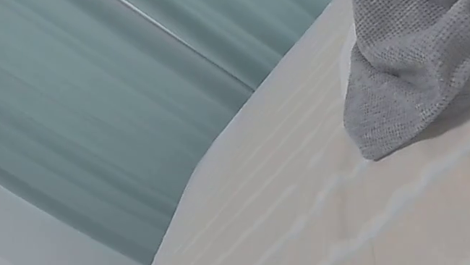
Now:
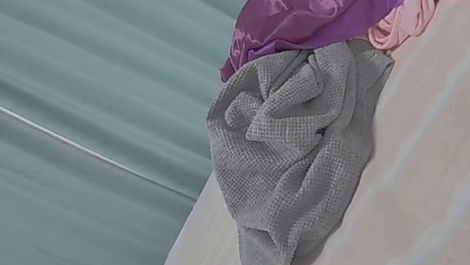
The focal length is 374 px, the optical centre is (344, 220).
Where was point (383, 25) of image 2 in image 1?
out of view
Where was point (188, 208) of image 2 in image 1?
[244, 101]
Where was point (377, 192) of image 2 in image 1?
out of view
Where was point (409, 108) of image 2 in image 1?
out of view
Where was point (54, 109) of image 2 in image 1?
out of view
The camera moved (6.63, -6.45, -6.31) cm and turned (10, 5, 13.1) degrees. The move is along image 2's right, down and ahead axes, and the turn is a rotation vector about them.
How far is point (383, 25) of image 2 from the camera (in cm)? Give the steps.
Same point in image 1: out of view, so can't triangulate
Depth ≈ 31.8 cm
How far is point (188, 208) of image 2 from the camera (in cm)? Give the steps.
Same point in image 1: (244, 101)
Lens distortion: too large to triangulate
Depth ≈ 167.5 cm
